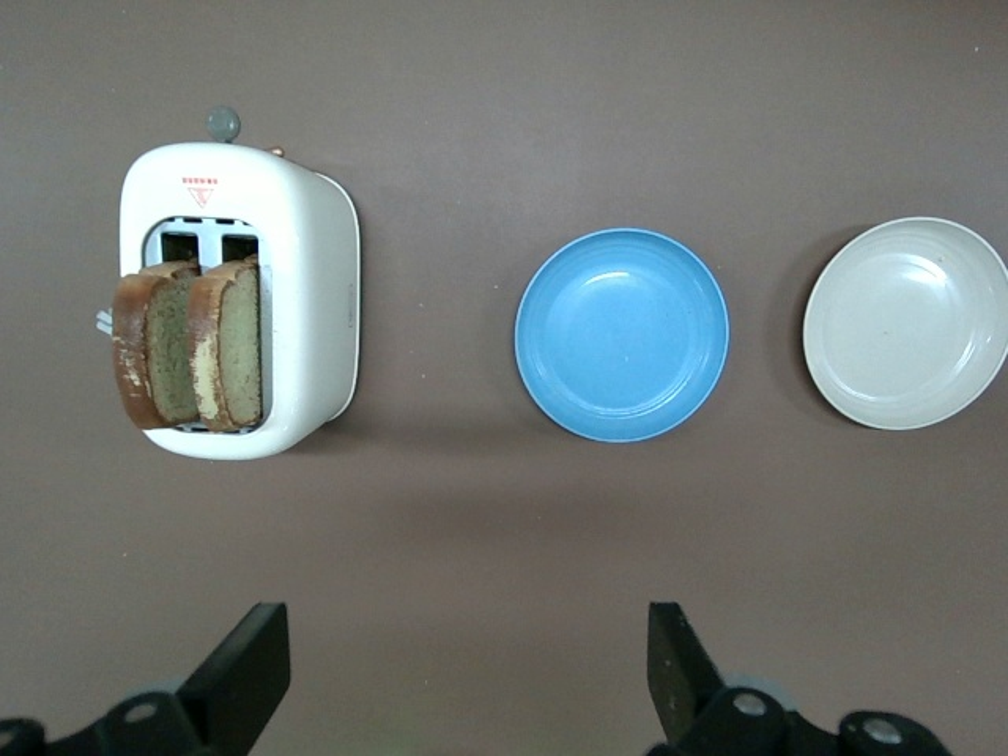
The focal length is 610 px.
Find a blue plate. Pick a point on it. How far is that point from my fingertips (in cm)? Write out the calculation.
Where the fingertips would meet: pixel (470, 615), depth ≈ 16.4 cm
Blue plate: pixel (621, 329), depth ≈ 58.1 cm
Forward = object depth − fingertip depth = 58.1 − 16.4 = 41.7 cm
Right of the fingertips ≈ 11.7 cm
Down from the fingertips ≈ -11.4 cm
Straight-line distance = √(forward² + right² + down²) = √(41.7² + 11.7² + (-11.4)²) = 44.8 cm
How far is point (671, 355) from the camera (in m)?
0.584
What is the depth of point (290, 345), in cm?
43.0
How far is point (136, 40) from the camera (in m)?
0.541
